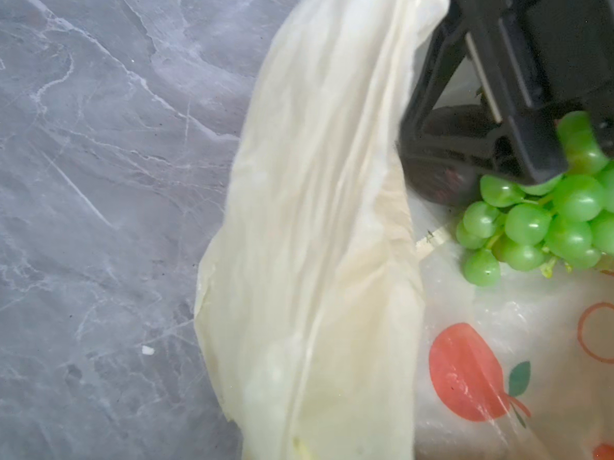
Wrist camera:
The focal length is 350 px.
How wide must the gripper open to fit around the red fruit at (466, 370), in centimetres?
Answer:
Around 3.6 centimetres.
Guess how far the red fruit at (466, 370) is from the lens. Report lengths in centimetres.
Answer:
Around 17.8 centimetres.
